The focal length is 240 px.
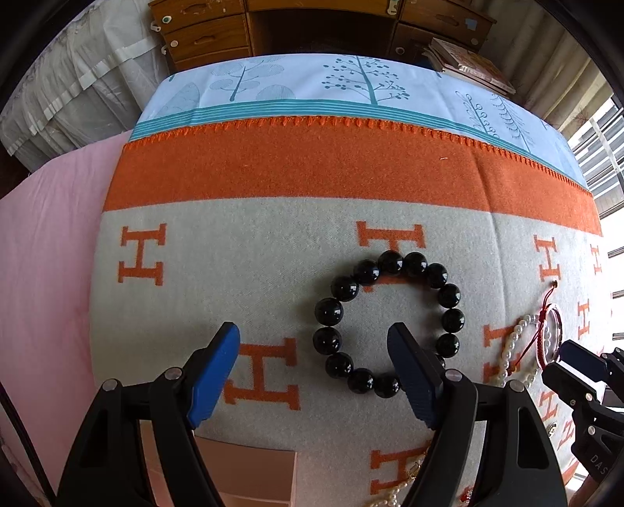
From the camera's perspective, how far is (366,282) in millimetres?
135

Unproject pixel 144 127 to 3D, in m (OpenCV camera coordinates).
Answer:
(-0.169, -0.139, 0.171)

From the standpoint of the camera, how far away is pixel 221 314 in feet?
0.443

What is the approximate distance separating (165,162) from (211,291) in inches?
4.65

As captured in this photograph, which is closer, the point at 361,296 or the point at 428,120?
the point at 361,296

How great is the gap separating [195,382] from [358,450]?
0.376 feet

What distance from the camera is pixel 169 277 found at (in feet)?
0.457

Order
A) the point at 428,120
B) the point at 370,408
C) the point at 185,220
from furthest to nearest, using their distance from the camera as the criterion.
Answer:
the point at 428,120 > the point at 185,220 > the point at 370,408

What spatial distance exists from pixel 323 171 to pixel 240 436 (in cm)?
18.4

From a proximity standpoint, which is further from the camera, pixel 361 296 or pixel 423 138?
pixel 423 138

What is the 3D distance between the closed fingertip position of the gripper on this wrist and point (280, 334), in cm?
1.8

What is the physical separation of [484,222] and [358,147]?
0.115 metres

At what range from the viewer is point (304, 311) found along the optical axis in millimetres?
136

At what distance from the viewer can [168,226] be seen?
14.7 centimetres

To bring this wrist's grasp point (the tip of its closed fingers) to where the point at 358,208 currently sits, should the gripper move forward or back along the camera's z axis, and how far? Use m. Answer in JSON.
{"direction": "forward", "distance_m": 0.019}

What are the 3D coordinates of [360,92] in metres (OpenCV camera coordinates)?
(0.046, -0.159, 0.177)

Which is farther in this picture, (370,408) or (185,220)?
(185,220)

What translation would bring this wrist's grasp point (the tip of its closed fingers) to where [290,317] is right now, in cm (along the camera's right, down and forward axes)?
(-1.1, -0.4, 0.5)

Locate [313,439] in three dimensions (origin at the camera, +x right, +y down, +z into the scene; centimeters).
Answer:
(0.2, 10.8, 11.9)

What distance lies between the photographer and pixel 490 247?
0.146 meters

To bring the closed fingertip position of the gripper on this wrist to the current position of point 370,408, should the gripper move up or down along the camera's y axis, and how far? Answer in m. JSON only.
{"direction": "down", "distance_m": 0.053}

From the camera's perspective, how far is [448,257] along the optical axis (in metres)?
0.144

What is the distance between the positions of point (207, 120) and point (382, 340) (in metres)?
0.219

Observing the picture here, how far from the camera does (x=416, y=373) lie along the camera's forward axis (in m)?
0.078

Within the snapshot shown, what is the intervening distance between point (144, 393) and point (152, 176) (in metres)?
0.166

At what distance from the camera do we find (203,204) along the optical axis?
15.0cm

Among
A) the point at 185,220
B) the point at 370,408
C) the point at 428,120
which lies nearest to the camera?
the point at 370,408
